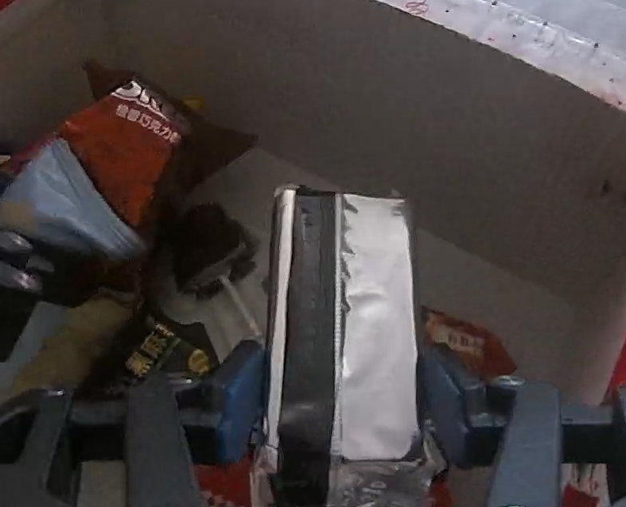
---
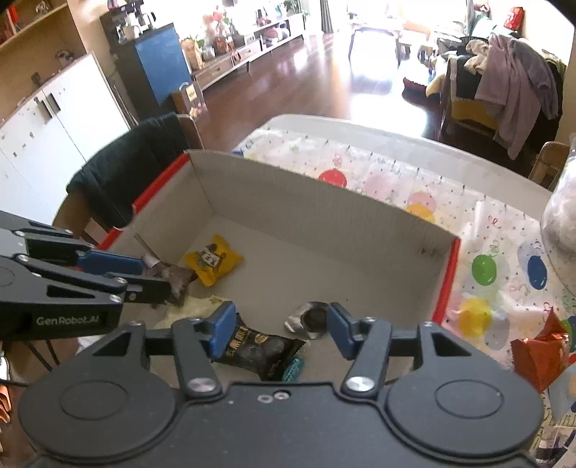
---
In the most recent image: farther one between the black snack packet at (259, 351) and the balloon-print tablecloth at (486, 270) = balloon-print tablecloth
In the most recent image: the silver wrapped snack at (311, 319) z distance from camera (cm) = 25.5
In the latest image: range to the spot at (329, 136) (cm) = 42.1
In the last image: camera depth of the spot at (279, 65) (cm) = 261.7
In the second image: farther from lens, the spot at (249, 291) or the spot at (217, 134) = spot at (217, 134)
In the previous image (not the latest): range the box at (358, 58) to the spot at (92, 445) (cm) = 17.5
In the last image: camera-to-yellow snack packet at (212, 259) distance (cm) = 28.7
